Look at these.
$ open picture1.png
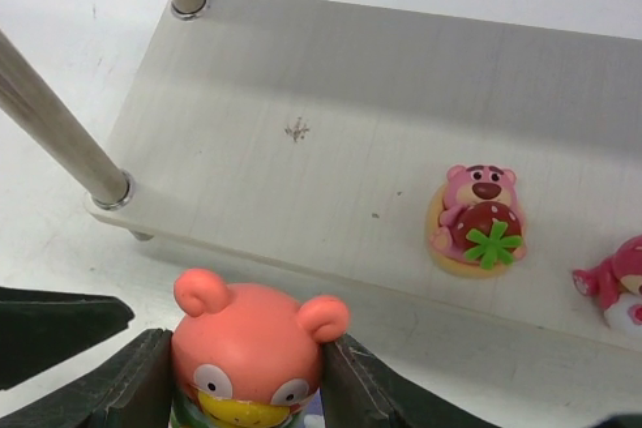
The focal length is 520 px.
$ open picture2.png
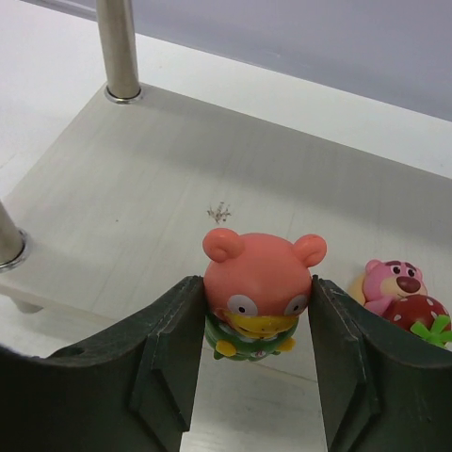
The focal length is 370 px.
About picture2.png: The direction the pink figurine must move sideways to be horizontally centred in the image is left.
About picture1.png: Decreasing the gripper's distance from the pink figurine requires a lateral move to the right.
